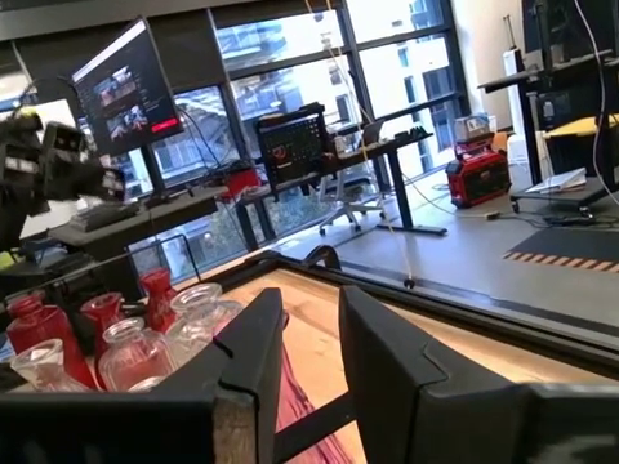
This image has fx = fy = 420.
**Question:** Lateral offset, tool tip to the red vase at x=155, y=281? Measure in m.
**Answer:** left: 0.138 m

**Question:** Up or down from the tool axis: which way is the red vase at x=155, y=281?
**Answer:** down

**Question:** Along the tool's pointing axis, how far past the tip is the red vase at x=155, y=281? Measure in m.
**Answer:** 0.316 m

